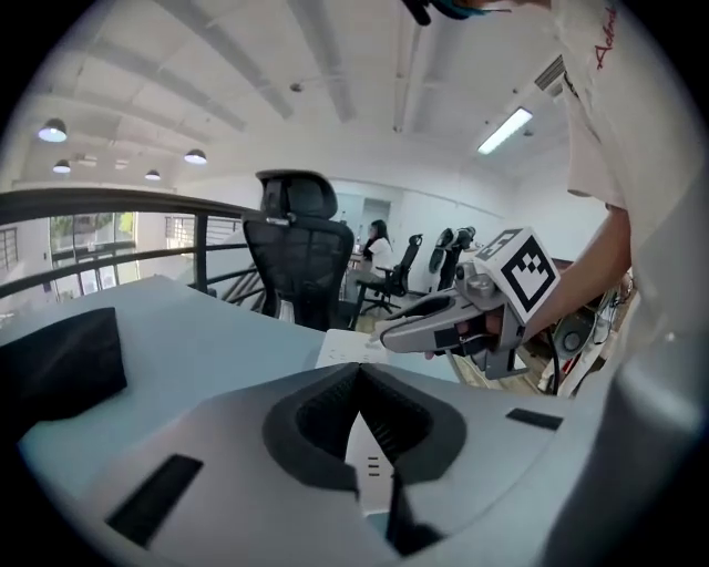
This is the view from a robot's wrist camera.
sensor-to-spot at pixel (423, 281) distance (millimeters): 3494
farther from viewpoint the spot at pixel (421, 131) vs the spot at pixel (266, 243): spot at pixel (421, 131)
closer one (the spot at pixel (246, 367), the spot at pixel (438, 173)): spot at pixel (246, 367)
camera depth of the spot at pixel (469, 266) (millimeters): 173
the spot at pixel (266, 364) camera distance (millimeters): 195
